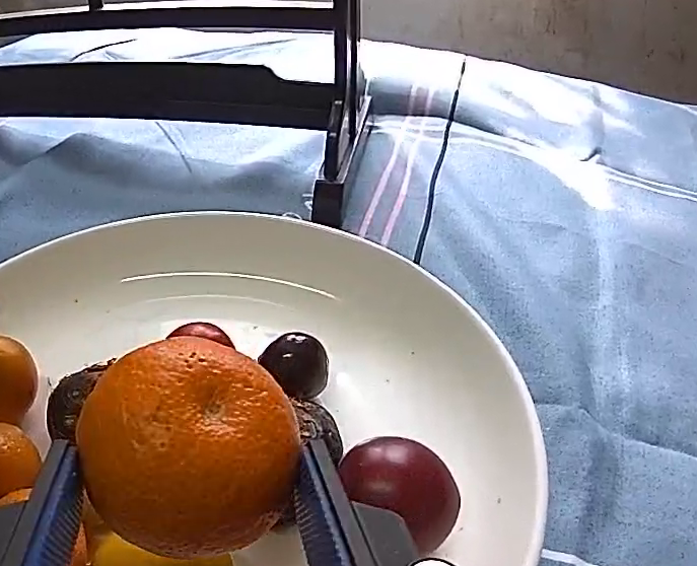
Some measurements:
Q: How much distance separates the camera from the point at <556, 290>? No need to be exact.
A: 13 inches
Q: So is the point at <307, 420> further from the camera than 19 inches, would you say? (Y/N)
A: N
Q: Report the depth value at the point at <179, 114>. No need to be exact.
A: 16 inches
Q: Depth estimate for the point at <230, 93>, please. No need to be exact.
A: 15 inches
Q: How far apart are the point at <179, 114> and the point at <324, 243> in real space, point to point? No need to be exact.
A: 7 inches
